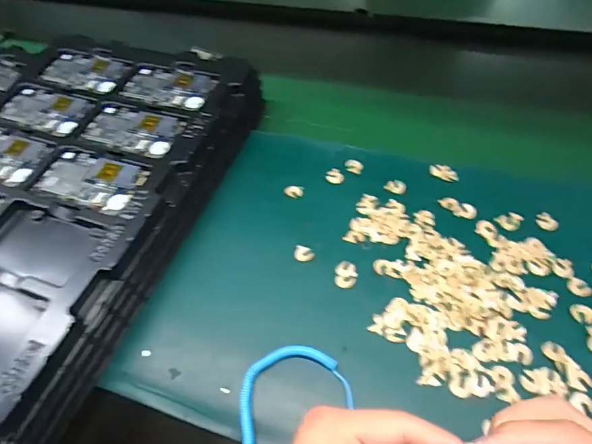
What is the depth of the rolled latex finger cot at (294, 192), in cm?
50.3
